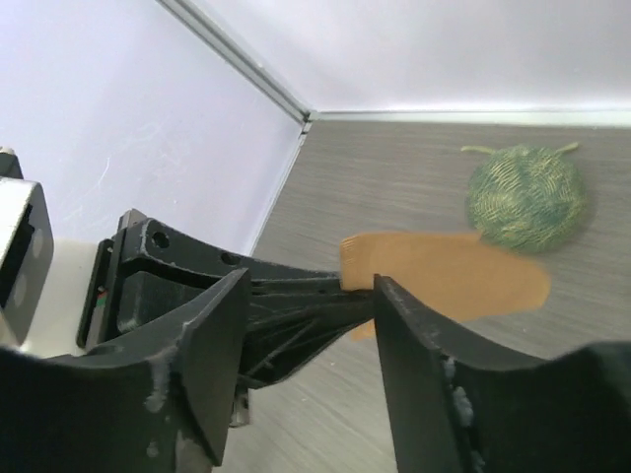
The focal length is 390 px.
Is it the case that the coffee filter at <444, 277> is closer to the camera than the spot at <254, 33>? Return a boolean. True
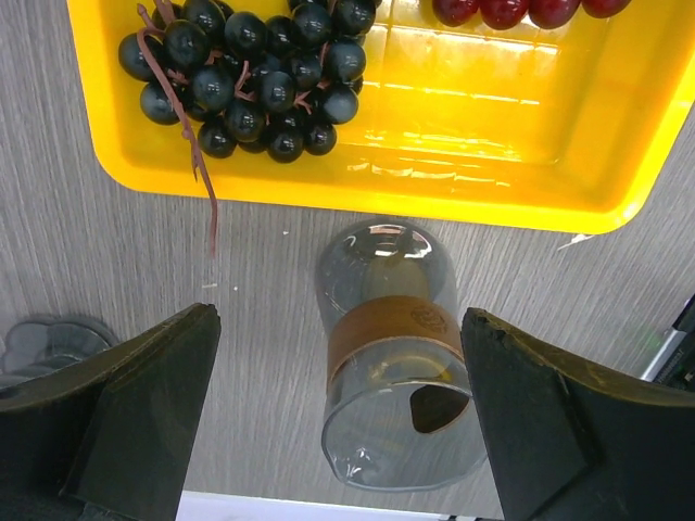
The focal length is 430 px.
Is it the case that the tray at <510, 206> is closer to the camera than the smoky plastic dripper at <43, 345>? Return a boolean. True
